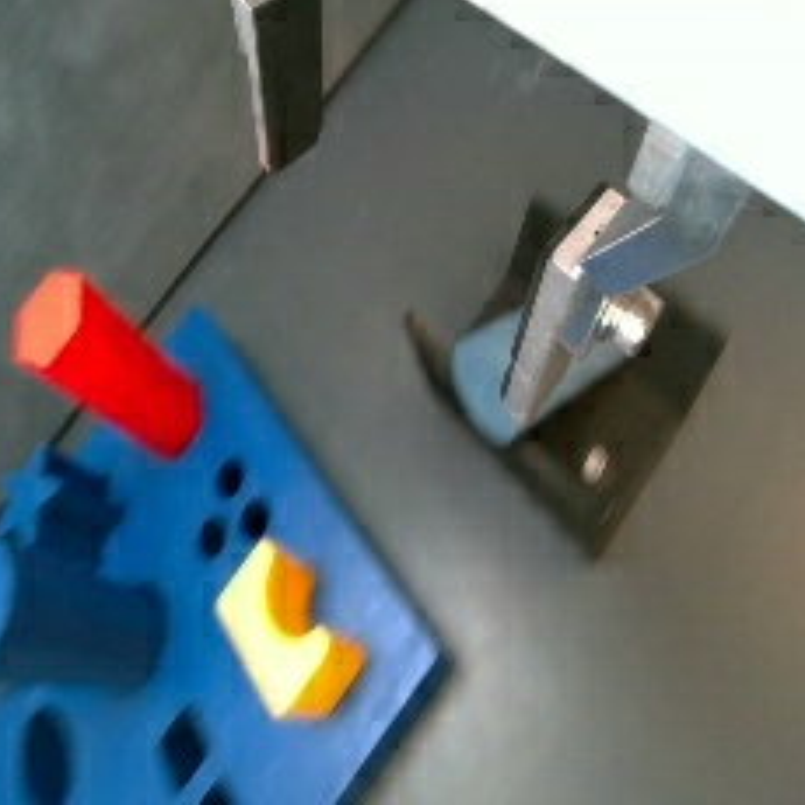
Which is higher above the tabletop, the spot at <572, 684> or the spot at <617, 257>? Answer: The spot at <617, 257>.
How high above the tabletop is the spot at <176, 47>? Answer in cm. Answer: ~8.0 cm.
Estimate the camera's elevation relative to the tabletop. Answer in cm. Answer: ~31.9 cm.
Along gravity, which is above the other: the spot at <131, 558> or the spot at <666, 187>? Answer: The spot at <666, 187>.
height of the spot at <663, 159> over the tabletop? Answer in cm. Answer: ~23.8 cm.
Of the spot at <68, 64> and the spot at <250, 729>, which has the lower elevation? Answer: The spot at <250, 729>.
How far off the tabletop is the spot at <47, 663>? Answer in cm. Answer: ~11.9 cm.
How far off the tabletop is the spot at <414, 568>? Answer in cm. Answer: ~0.0 cm.
